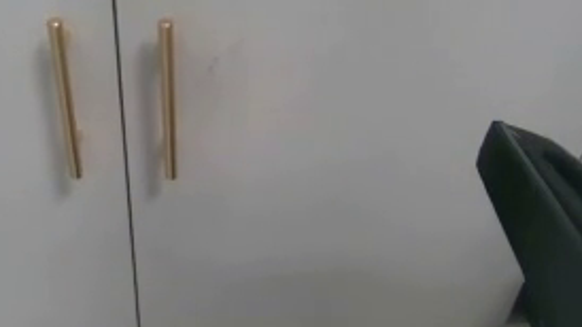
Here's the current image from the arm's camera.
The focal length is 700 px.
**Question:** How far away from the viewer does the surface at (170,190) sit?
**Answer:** That's 612mm.

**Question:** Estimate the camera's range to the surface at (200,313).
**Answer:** That's 725mm.

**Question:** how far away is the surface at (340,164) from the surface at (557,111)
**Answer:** Somewhere around 182mm.

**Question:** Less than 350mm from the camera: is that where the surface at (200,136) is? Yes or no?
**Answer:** No.

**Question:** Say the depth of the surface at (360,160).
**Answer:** Around 622mm.

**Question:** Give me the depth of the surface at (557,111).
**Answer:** The surface at (557,111) sits about 621mm away.

